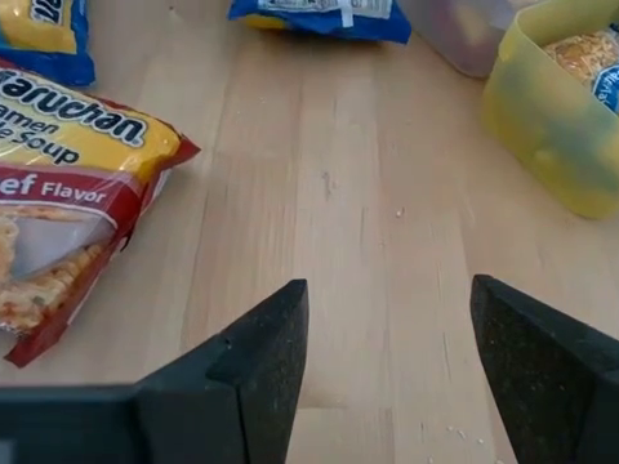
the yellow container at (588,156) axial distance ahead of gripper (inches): 5.3
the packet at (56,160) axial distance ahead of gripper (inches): 2.9
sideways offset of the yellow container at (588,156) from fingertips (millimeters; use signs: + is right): 122
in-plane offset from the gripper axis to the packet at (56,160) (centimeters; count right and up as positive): [-13.1, 2.3]
